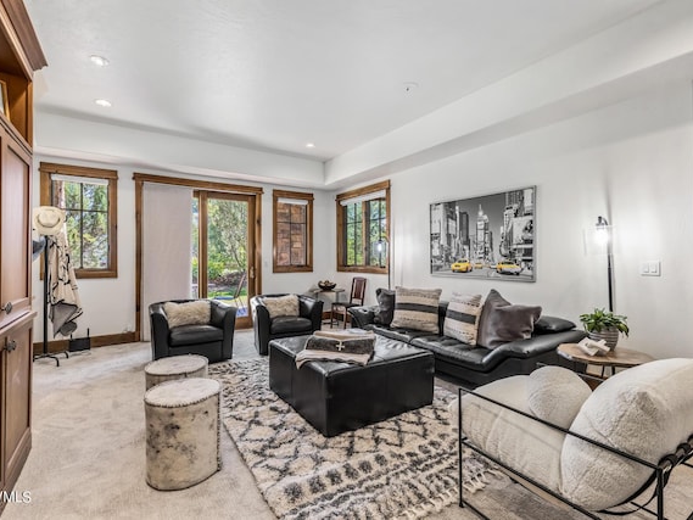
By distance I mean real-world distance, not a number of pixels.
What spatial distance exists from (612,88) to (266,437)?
3599mm

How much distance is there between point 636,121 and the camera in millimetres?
3031

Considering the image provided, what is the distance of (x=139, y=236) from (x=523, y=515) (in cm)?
528

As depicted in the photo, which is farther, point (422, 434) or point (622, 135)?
point (622, 135)

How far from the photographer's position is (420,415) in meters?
2.71

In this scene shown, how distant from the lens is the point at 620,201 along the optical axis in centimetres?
315

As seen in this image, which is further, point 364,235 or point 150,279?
point 364,235

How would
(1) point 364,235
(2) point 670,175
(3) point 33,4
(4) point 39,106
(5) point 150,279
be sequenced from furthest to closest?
(1) point 364,235 > (5) point 150,279 > (4) point 39,106 > (2) point 670,175 > (3) point 33,4

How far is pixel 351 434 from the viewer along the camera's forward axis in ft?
8.01

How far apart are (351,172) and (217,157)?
2.01 metres

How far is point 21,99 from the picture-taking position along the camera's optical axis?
204cm

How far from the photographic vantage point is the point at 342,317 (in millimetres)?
6517

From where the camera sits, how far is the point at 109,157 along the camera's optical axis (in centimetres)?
454

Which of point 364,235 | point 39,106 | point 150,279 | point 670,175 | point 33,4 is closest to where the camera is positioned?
point 33,4

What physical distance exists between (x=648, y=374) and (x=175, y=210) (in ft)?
18.2

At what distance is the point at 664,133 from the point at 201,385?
3841mm

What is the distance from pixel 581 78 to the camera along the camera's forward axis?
2.82 meters

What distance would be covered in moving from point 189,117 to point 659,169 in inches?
182

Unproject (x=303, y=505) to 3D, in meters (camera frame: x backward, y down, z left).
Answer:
(-1.74, 1.20, 0.21)

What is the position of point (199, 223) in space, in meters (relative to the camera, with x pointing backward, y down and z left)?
(-5.67, -0.59, 2.37)

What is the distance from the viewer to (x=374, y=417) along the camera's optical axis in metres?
2.58

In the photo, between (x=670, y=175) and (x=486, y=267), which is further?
(x=486, y=267)

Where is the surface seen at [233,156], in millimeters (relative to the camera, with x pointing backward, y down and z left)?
(-5336, -1558, 1712)
